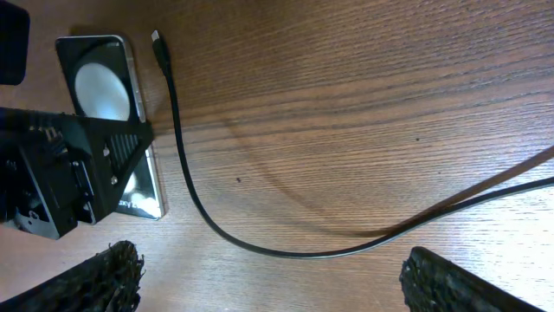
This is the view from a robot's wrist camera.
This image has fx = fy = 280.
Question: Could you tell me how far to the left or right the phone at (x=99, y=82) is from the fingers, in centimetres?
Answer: left by 15.3 cm

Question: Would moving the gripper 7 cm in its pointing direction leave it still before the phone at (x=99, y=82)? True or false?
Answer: true

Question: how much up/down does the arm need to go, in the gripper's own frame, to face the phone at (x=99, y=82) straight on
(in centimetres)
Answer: up by 2.8 cm

